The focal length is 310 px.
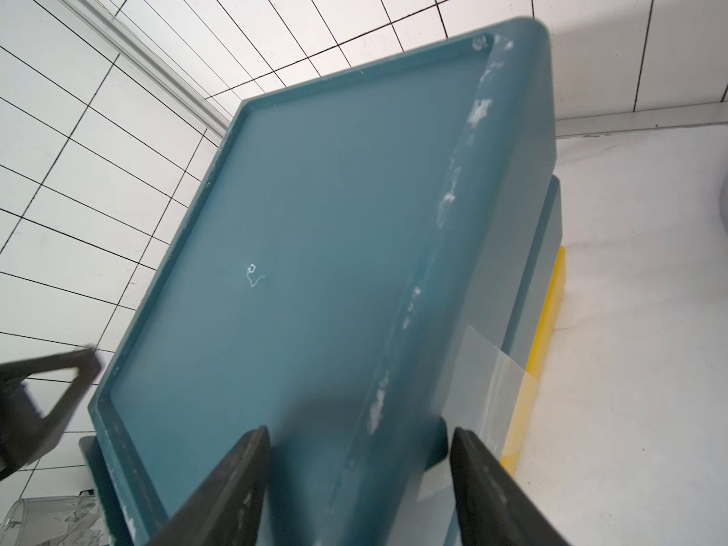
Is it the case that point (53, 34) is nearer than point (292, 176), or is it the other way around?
point (292, 176)

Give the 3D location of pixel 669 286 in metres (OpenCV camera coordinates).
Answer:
(0.230, 0.010, 0.233)

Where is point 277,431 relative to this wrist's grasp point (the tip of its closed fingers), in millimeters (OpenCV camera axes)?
(-28, -2, 5)

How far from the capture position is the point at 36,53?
1.486 ft

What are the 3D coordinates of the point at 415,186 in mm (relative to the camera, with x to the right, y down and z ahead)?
(17, -27, 103)

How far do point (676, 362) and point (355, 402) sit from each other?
0.256 m

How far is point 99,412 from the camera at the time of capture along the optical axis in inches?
6.47

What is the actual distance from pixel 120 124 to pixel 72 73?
0.272 feet

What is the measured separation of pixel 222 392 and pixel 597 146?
37.5cm

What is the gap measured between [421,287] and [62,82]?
2.281ft

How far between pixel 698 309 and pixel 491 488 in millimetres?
258

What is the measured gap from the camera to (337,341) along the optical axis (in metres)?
0.100

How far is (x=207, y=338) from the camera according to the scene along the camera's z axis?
0.144 metres

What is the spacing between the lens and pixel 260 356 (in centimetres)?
11.8

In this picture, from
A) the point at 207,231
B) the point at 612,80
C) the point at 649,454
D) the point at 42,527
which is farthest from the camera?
the point at 42,527

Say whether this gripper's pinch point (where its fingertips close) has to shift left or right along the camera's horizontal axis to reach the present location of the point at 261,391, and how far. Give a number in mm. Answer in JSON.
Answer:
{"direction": "left", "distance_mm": 37}

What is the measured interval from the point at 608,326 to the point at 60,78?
0.783 meters

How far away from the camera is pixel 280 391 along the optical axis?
4.17 inches

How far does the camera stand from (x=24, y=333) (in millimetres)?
483

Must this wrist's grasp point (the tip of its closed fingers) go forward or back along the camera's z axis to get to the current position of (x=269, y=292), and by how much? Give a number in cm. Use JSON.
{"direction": "forward", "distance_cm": 3.5}

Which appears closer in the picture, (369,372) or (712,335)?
(369,372)

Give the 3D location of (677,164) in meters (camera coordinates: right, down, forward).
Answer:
(0.265, -0.085, 0.261)

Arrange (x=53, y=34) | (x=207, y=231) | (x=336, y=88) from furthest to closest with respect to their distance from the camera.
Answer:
(x=53, y=34) → (x=207, y=231) → (x=336, y=88)

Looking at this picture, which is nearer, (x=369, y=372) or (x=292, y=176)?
(x=369, y=372)

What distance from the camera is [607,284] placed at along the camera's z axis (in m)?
0.254

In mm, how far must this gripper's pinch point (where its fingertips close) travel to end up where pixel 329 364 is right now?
26

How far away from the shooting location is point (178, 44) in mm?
530
